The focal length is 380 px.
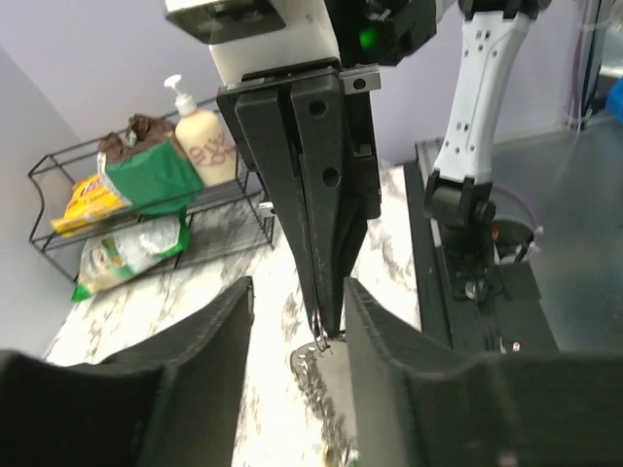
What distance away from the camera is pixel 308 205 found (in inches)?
7.53

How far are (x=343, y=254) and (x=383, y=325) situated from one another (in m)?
0.12

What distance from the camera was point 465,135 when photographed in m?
0.48

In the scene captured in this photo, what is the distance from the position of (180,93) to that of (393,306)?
472 millimetres

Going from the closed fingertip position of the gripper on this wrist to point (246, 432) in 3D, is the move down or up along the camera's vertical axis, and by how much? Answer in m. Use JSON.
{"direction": "down", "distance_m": 0.242}

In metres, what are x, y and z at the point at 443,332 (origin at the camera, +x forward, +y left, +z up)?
(0.528, -0.180, -0.131)

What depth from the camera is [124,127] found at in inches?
33.63

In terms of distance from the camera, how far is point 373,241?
67.9cm

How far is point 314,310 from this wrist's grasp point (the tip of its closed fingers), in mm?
48

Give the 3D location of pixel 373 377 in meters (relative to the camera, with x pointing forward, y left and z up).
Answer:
(0.079, -0.012, -0.029)

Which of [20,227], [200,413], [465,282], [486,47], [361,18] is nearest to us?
[200,413]

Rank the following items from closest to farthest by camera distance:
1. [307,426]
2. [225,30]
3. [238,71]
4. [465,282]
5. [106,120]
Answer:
[225,30] < [238,71] < [307,426] < [465,282] < [106,120]

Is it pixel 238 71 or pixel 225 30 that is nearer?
pixel 225 30

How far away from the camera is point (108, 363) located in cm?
7.0

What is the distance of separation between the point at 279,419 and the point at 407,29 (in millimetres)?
471

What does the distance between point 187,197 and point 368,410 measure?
2.100ft

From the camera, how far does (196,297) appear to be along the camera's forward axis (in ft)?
2.35

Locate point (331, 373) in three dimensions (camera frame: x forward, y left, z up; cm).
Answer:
(20.6, -0.9, -7.3)

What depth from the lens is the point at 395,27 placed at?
0.26 metres

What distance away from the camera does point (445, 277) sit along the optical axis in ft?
1.92

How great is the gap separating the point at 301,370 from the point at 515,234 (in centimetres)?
51.0

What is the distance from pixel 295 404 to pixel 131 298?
439 millimetres

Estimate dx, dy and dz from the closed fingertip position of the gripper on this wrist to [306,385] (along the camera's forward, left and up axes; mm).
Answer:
(66, -2, -65)

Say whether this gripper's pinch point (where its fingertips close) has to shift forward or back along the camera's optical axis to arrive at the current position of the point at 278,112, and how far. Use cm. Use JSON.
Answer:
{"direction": "forward", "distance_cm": 2.4}

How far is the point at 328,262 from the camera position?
0.627ft

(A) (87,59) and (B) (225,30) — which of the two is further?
(A) (87,59)

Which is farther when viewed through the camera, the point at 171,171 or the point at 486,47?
the point at 171,171
